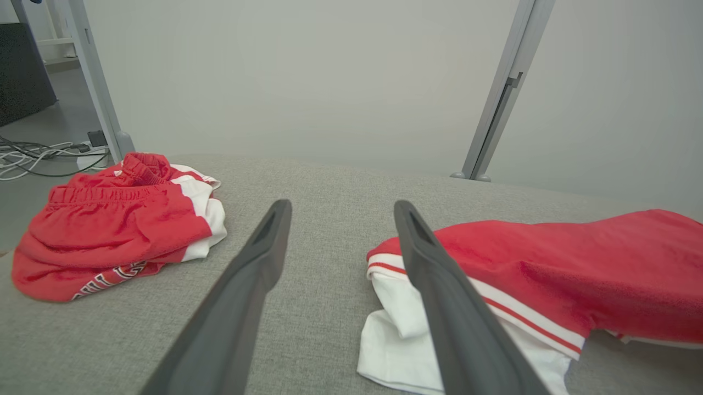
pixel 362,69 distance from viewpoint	0.621 metres.
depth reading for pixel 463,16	0.546 metres.
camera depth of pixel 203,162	0.426 metres.
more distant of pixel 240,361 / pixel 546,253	Pixel 546,253.
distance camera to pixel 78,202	0.235 metres.
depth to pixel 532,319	0.188 metres.
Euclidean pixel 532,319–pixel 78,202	0.389 metres.
